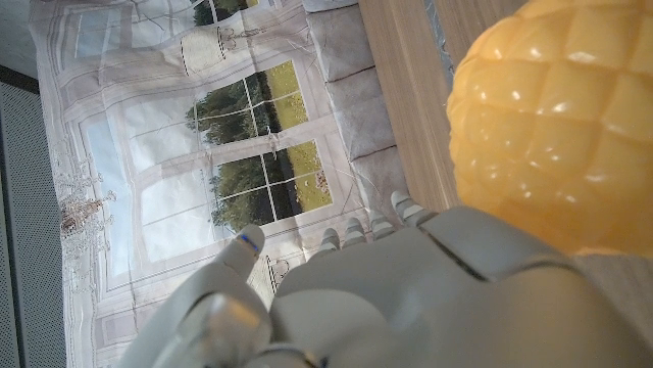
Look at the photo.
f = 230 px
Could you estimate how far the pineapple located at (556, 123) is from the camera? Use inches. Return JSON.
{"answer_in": 2.9}

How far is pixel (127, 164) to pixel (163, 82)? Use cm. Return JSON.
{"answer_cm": 20.3}

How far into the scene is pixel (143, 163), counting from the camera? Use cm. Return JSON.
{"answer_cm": 50.7}

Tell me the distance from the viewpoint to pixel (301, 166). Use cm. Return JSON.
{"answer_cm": 50.7}

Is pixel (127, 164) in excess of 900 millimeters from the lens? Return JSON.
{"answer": false}

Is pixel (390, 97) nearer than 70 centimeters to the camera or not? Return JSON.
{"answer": true}

